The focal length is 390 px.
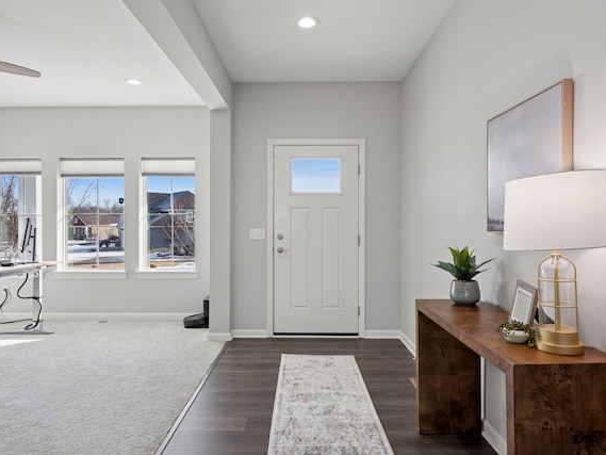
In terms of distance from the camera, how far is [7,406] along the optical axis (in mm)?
2478

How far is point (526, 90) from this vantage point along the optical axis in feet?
6.05

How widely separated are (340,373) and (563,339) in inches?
79.4

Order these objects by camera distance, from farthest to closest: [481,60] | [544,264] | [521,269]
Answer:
[481,60], [521,269], [544,264]

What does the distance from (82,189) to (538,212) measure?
16.7 feet

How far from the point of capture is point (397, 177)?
409cm

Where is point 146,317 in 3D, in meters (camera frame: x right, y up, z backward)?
(-1.93, -1.10, -4.82)

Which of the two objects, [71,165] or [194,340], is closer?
[194,340]

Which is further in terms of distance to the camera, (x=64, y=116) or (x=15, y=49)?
(x=64, y=116)

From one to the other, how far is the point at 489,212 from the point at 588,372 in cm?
110

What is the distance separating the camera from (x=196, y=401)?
256 cm

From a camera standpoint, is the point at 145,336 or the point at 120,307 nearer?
the point at 145,336

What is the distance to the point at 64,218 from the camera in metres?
4.89

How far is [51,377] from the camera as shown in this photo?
9.67ft

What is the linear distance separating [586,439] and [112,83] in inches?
178

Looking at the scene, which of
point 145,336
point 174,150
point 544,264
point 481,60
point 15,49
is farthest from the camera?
point 174,150

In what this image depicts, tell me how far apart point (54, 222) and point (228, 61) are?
10.1ft

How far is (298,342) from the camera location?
388 cm

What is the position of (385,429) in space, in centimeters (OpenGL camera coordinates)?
(45, -112, -220)

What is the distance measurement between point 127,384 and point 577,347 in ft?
9.06

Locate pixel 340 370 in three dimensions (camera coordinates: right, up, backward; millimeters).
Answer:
(293, -1124, -3112)

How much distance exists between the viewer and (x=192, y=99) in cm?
457

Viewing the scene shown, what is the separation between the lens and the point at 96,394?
2.65 metres
